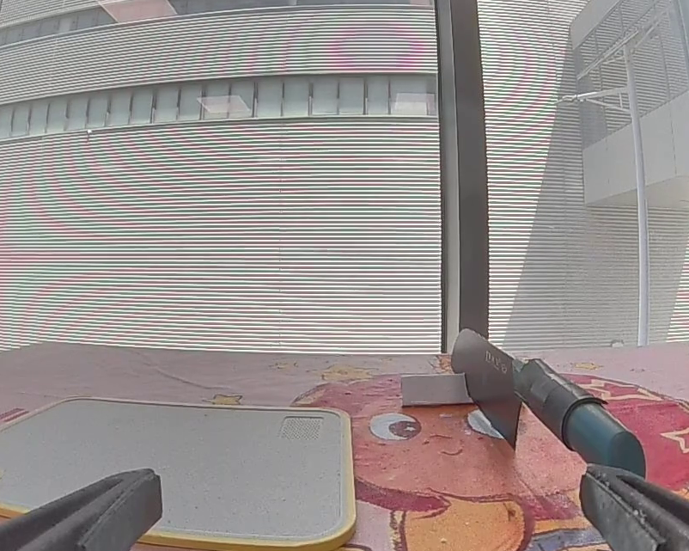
What's the depth of point (469,407) in this frame?

Looks like 12.5 in.

What's the depth of point (503,57) in this frame?

Looks like 35.4 in.

What's the depth of point (419,179) in this frame?

Looks like 35.8 in.

What's the depth of point (271,54) in this frame?

Looks like 36.0 in.

